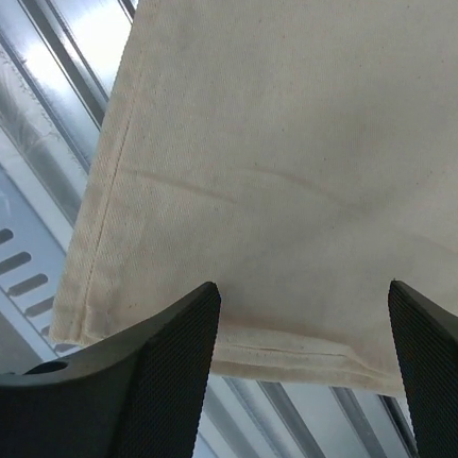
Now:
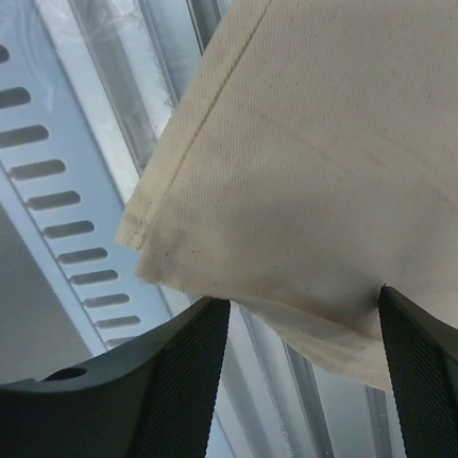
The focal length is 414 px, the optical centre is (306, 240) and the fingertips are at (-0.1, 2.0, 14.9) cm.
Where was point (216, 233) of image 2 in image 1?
[144, 280]
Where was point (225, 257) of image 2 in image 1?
[160, 300]
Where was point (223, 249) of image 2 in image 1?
[155, 293]
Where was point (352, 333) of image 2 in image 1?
[287, 335]
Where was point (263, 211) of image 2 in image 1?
[177, 249]
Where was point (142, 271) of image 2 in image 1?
[92, 326]
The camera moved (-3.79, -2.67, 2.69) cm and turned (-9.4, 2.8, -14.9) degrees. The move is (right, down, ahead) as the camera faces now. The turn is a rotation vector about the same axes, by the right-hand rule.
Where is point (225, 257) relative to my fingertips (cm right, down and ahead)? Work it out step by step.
Same point in image 1: (160, 300)
Lens distortion: small
Corrected for the turn = (160, 300) rotated by (9.4, -2.8, 14.9) degrees = (136, 190)
Parallax in x = 136 - 225 = -89 px
Pixels from centre = 136 - 306 = -170 px
Depth = (focal length * move right - pixels from centre * move ahead) / parallax = (414 * (-3.79) - (-170) * 2.69) / (-89) = (-1569.06 - (-457.3)) / (-89) = -1111.76 / (-89) = 12.5 cm
Right of the camera = (x - centre x) * depth / focal length = (225 - 306) * 12.5 / 414 = -2.4 cm
Down from the camera = (y - centre y) * depth / focal length = (257 - 240) * 12.5 / 414 = 0.5 cm
From the fingertips = (right, down, depth) - fingertips = (-2.4, 0.5, 12.5) - (-0.1, 2.0, 14.9) = (-2.3, -1.5, -2.4) cm
If I closed now, would that point be between the fingertips? no
